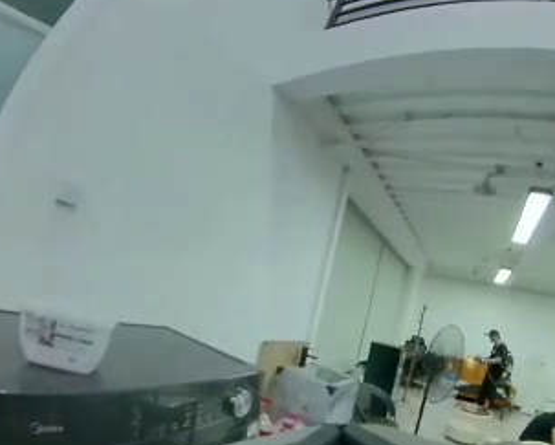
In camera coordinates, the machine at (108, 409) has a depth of 0.3 meters.
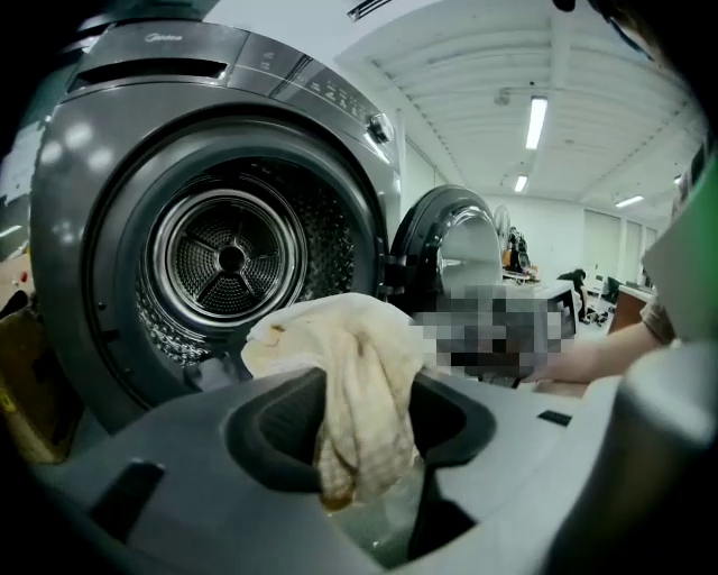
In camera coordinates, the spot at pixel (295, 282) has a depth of 0.7 meters.
